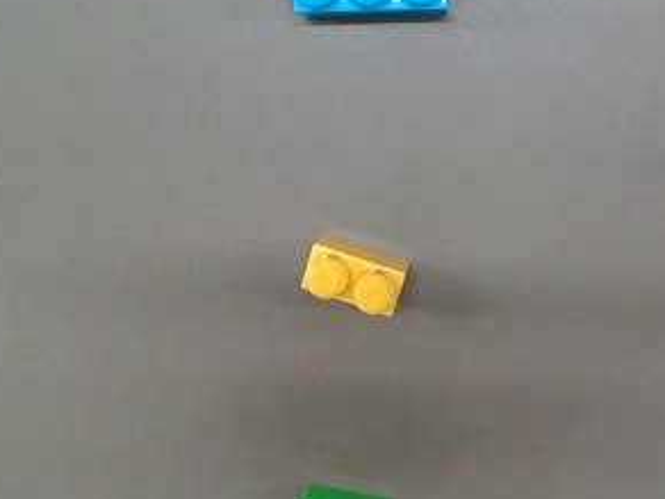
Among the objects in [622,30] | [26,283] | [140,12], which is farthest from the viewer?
[26,283]

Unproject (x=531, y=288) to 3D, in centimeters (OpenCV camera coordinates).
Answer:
(13.7, 2.7, 59.6)

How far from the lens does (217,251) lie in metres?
0.62

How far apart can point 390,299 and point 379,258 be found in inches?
1.57

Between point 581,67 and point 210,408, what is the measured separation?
0.35 meters

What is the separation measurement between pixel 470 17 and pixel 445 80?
0.04 metres

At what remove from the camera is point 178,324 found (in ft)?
2.07

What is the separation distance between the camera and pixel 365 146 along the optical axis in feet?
1.94

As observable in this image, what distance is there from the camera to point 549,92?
0.57 metres

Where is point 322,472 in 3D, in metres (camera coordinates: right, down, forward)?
(-0.006, 0.159, 0.640)

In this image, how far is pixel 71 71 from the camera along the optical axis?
606mm

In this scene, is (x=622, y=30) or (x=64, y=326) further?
(x=64, y=326)

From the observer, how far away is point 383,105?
585 mm

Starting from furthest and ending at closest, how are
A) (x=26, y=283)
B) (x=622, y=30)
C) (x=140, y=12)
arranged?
(x=26, y=283) → (x=140, y=12) → (x=622, y=30)

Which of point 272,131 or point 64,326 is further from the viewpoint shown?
point 64,326

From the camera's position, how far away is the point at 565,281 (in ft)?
1.94

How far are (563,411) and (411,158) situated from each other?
20.8 centimetres

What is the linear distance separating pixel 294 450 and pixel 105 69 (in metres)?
0.29

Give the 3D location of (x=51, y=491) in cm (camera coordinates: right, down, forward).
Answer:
(-20.0, 17.4, 66.8)

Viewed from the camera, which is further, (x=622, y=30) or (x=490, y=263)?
(x=490, y=263)

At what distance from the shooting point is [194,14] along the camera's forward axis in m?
0.59

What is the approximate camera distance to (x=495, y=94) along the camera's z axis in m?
0.57

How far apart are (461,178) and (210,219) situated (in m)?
0.17
